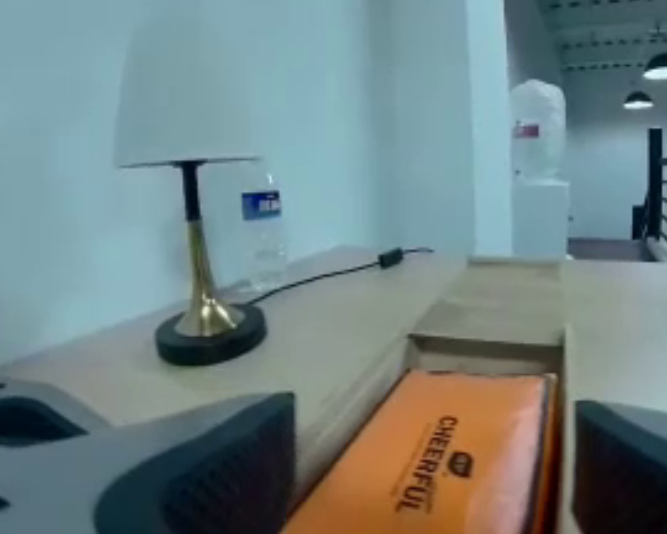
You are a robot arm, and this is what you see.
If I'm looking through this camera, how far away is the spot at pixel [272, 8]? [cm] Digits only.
66.0
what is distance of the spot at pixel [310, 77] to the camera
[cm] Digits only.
76.9
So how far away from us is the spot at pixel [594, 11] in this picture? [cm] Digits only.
264.6
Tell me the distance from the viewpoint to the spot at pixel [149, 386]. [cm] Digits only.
37.6
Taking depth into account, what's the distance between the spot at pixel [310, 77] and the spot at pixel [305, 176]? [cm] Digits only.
21.9
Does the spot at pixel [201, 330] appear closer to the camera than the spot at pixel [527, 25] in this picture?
yes
